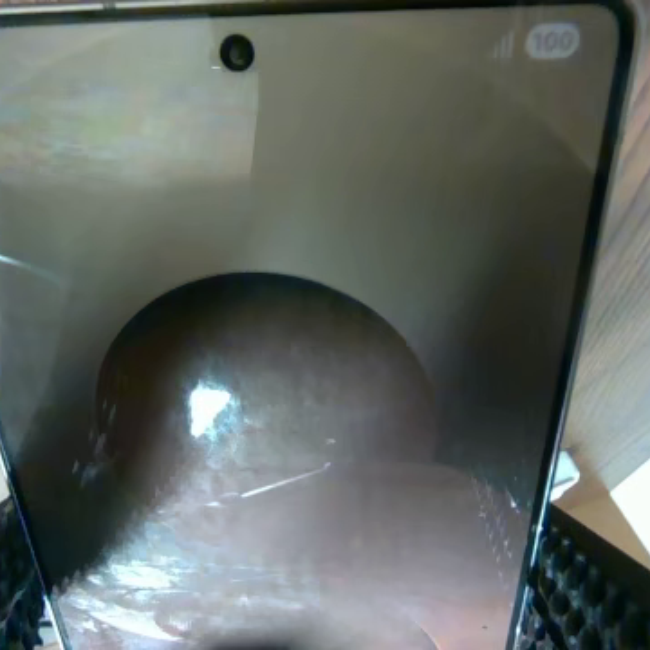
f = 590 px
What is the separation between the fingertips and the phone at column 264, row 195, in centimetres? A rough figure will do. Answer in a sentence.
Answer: The straight-line distance between the gripper tips and the phone at column 264, row 195 is 6 centimetres.
